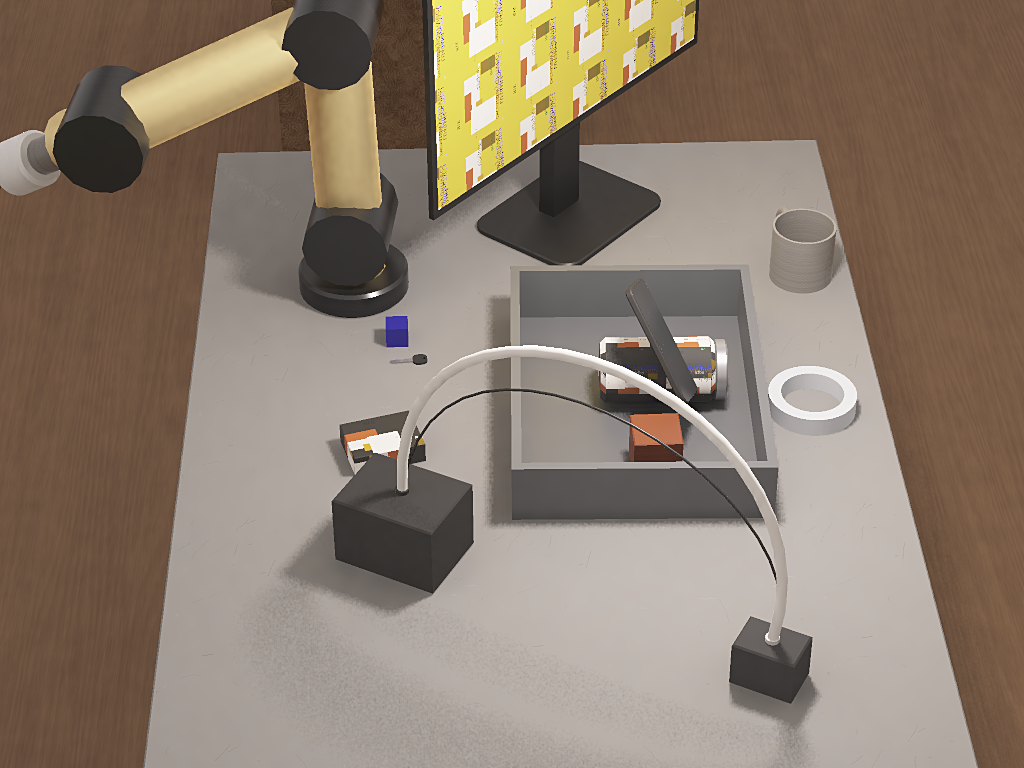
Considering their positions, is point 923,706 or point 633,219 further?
point 633,219

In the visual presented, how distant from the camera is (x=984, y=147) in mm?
4545

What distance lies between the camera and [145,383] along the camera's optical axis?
156.15 inches

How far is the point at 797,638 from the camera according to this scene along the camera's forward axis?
8.024 ft

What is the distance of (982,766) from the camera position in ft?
10.712

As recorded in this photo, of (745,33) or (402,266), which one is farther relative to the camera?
(745,33)

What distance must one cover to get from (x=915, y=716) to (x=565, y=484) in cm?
47.8

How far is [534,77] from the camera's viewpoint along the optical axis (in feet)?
9.741

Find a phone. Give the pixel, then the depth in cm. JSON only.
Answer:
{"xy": [661, 340], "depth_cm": 274.4}

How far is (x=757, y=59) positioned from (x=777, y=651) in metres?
2.577

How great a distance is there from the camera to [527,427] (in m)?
2.812

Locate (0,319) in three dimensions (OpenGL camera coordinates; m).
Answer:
(-0.896, 0.113, -4.114)

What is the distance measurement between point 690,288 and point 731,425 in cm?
23.0

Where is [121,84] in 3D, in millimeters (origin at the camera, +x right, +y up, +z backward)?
(-464, 356, -2791)

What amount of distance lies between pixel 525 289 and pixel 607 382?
0.733 feet

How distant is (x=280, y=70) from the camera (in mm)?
2781

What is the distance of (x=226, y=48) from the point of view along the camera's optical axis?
277.7 cm

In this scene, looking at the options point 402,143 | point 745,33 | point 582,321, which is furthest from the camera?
point 745,33
